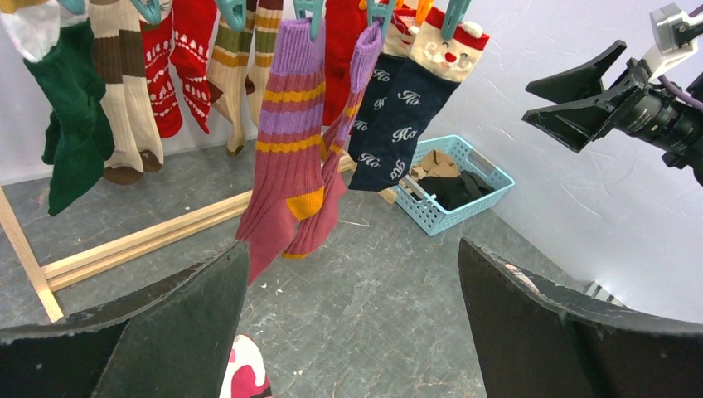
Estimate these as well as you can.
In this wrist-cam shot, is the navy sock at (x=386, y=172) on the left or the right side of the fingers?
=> right
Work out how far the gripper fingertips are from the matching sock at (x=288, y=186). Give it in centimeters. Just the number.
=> 21.6
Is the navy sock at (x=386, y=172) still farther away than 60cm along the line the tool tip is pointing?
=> No.
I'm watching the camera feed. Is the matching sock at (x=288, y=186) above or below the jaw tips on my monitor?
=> Above.
